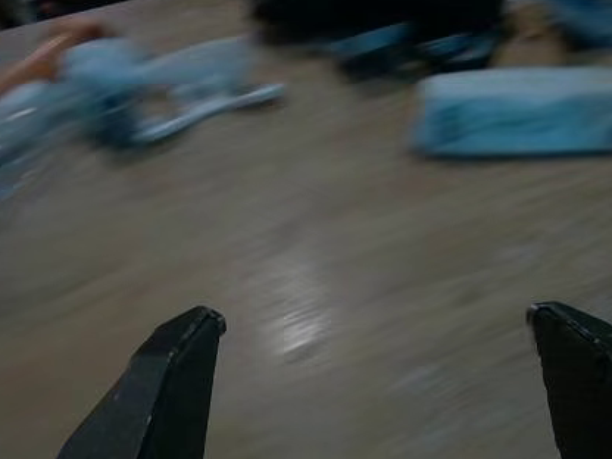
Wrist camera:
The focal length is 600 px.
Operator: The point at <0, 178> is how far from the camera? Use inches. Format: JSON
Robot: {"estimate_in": 16.6}
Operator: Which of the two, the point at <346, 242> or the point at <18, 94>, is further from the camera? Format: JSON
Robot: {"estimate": "point at <18, 94>"}
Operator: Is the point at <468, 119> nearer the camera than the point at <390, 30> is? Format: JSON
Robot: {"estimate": true}
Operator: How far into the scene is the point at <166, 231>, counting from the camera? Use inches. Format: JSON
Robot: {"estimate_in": 13.4}
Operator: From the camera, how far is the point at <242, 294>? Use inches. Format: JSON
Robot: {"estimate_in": 11.4}
